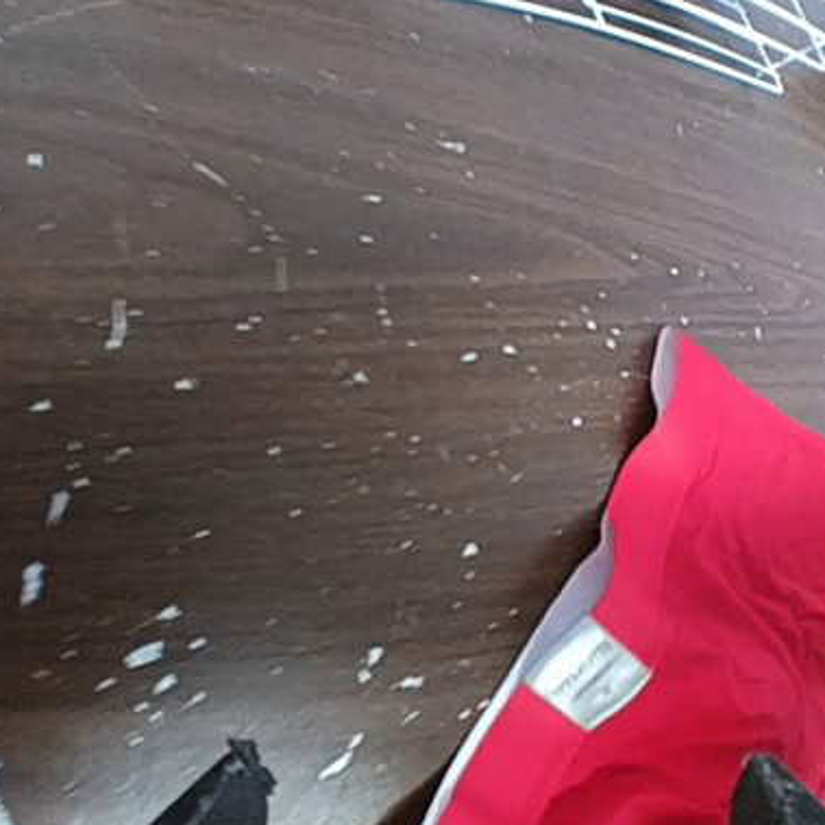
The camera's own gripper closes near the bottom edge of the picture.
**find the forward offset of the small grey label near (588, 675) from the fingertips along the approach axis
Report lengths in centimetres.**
Roughly 13.0 centimetres ahead of the tips.

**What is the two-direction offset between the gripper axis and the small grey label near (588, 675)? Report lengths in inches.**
Go 1.2 inches right and 4.2 inches down.

